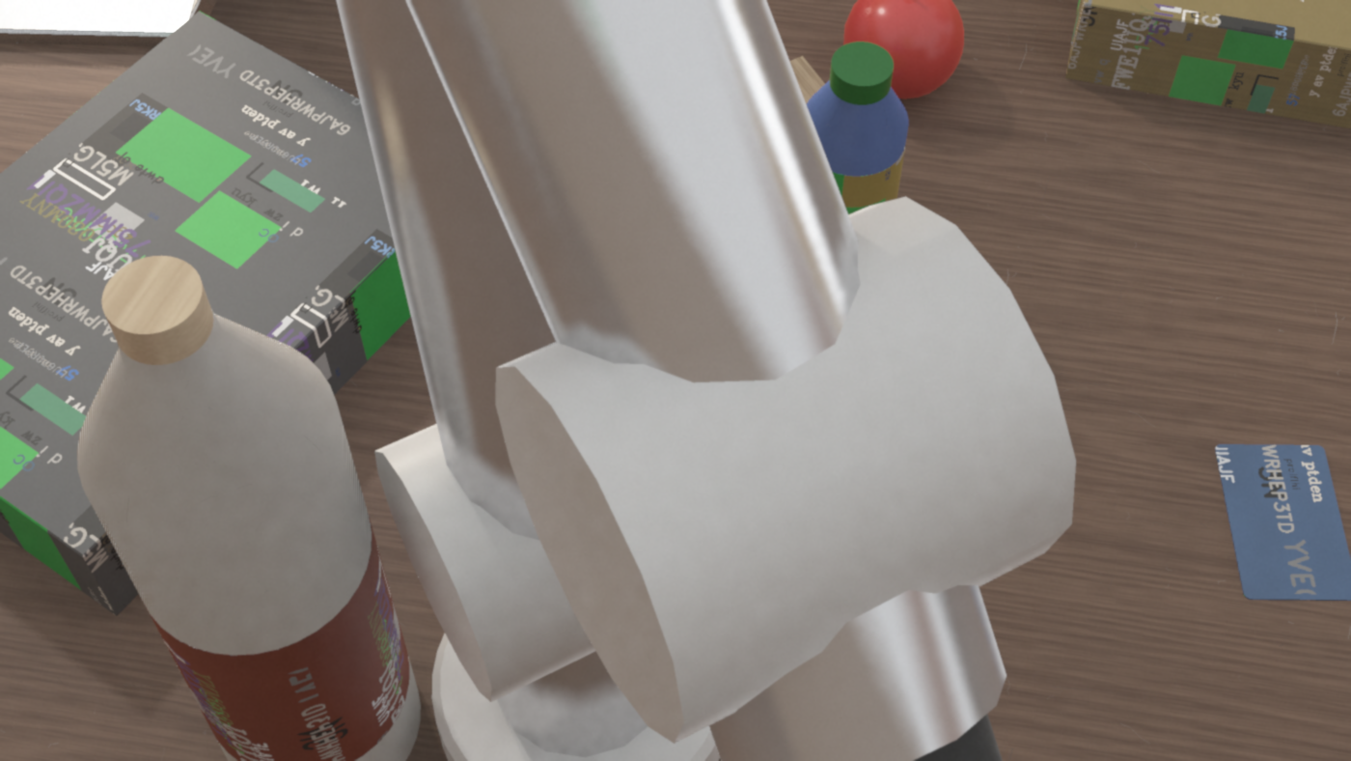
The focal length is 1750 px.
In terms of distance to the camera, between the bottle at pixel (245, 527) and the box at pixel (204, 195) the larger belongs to the box.
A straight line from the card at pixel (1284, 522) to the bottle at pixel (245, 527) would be 20.2 inches long.
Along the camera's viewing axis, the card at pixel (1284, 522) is 33.1 inches out.
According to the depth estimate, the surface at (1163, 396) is 34.8 inches from the camera.
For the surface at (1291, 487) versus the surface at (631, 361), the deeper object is the surface at (1291, 487).
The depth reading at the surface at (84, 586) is 31.8 inches.
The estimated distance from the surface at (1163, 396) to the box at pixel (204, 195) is 19.5 inches.
